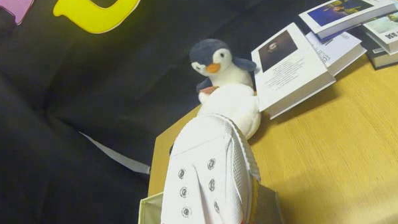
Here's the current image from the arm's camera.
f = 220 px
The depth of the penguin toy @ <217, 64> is 503 mm.
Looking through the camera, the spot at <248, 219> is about 118 mm away.
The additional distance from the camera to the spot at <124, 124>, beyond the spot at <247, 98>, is 509 mm.
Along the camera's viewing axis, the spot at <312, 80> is 349 mm out.
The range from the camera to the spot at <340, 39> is 387 mm.
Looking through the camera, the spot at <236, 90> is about 471 mm away.
